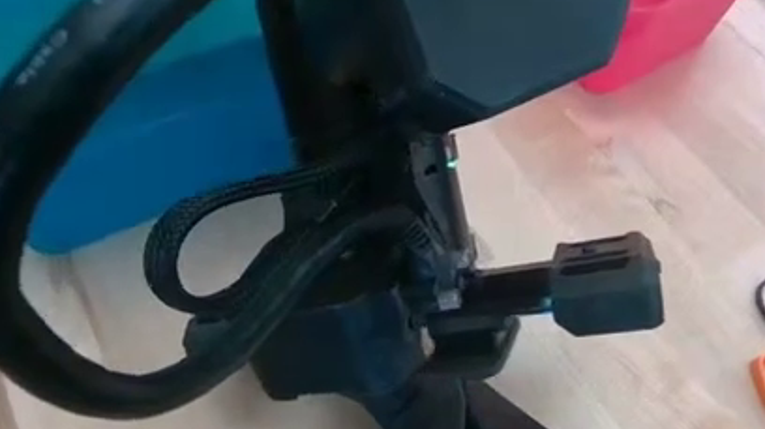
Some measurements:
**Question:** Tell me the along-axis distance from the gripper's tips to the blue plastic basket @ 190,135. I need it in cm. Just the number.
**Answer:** 19.1

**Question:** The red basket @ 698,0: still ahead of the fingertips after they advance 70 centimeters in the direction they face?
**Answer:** nope

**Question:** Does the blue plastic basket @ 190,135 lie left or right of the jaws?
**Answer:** left

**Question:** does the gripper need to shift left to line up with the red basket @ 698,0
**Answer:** nope

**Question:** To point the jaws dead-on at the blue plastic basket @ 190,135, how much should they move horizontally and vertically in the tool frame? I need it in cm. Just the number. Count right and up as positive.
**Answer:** (-11.1, 2.7)

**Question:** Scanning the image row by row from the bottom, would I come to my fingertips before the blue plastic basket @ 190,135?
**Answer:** yep

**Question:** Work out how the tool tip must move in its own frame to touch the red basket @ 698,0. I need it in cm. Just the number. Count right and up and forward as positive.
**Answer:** (14.9, 9.2, 27.3)

